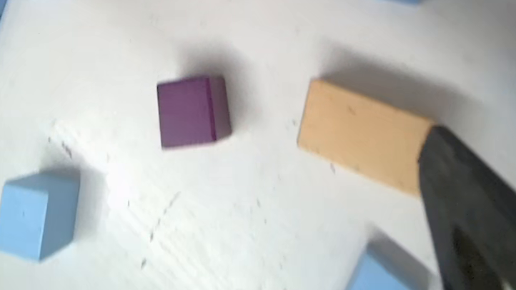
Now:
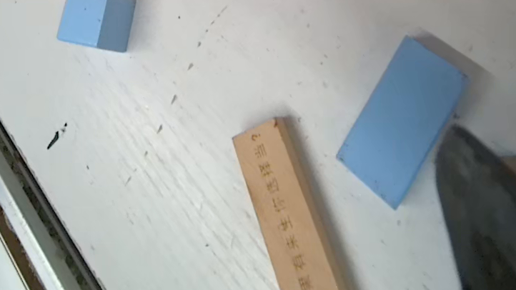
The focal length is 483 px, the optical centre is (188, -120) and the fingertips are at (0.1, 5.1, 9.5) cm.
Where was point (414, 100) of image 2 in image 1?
out of view
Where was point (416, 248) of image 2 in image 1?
out of view
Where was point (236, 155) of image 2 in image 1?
out of view
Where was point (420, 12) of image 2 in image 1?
[379, 213]
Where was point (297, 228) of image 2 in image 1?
out of view
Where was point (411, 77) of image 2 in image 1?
out of view
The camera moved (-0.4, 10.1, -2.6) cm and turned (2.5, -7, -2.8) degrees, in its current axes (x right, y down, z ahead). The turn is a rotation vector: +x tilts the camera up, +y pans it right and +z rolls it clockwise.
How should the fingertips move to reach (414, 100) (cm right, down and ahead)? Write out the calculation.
Same point in image 1: out of view, so can't triangulate
Estimated depth ≈ 20.9 cm
Right of the camera ≈ 9.8 cm
Down from the camera ≈ 8.9 cm
From the fingertips = (right, down, depth) - fingertips = (9.8, 8.9, 20.9) - (0.1, 5.1, 9.5) = (9.7, 3.8, 11.4) cm
Is that point where the fingertips would close? no
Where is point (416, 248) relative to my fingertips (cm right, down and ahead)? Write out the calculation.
Same point in image 1: out of view, so can't triangulate
Estimated depth ≈ 20.3 cm
Right of the camera ≈ 9.6 cm
Down from the camera ≈ 14.5 cm
From the fingertips = (right, down, depth) - fingertips = (9.6, 14.5, 20.3) - (0.1, 5.1, 9.5) = (9.5, 9.4, 10.8) cm
Is that point where the fingertips would close? no
